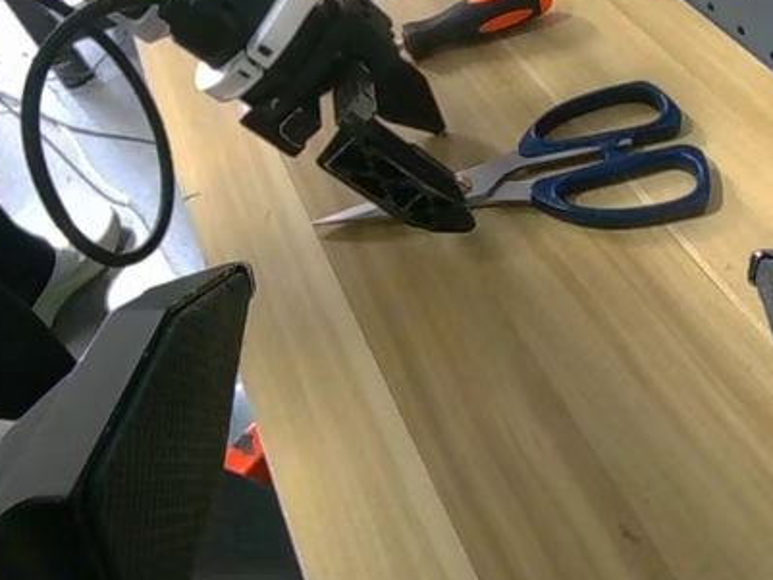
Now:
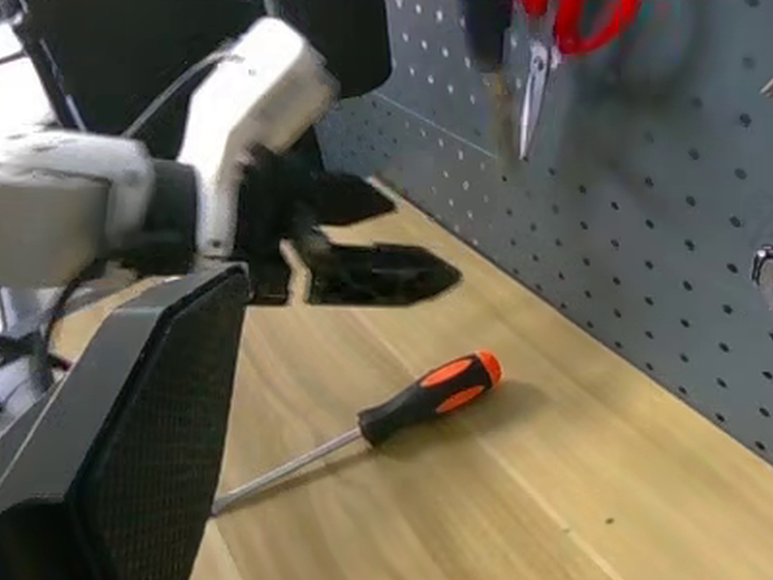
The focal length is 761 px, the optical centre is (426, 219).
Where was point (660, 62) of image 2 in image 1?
out of view
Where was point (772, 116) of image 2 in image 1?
out of view
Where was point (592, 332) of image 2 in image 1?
out of view
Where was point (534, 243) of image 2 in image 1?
out of view
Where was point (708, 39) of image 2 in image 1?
out of view
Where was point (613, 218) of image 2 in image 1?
out of view
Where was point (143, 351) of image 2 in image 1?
on the gripper
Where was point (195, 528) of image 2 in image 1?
on the gripper
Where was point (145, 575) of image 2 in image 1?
on the gripper
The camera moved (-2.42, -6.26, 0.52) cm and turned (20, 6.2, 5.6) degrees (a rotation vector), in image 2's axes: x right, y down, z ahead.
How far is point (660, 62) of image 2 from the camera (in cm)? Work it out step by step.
In image 1: out of view, so can't triangulate
Depth by eye ≈ 33.8 cm
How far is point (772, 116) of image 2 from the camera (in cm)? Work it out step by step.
In image 1: out of view, so can't triangulate
Depth by eye ≈ 29.9 cm
